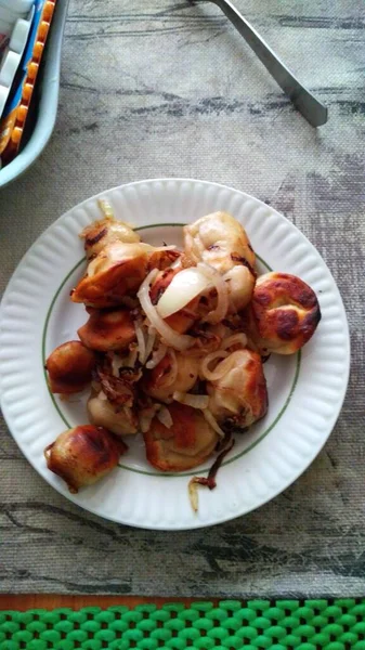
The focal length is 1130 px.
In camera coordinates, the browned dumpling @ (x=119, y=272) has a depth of 73.5 cm.
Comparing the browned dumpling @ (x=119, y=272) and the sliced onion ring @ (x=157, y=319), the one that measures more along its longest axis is the browned dumpling.
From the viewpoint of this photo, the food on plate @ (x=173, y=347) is 73.8 cm away.
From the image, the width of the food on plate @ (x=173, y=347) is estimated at 19.9 cm.
